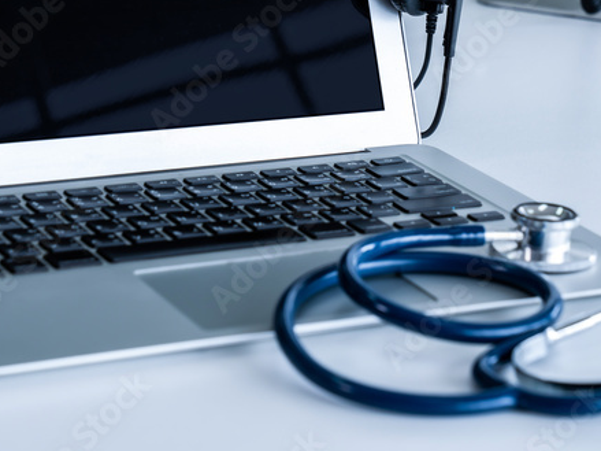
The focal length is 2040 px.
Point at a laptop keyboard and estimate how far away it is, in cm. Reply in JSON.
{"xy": [162, 218], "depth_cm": 83.2}
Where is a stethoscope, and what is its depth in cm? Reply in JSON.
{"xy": [530, 331], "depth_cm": 74.2}
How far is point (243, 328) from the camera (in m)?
0.75
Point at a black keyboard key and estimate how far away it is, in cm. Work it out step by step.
Pixel: (200, 246)
Edges: (101, 254), (304, 237)
Apparent size = √((304 - 101)² + (254 - 237)²) = 204 px
Physical size ≈ 8.0 cm
Depth = focal length × physical size / apparent size = 2040 × 8.0 / 204 = 80.0 cm
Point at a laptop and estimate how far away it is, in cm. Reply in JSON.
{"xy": [81, 36], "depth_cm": 89.8}
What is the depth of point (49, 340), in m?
0.73
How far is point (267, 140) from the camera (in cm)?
91.3
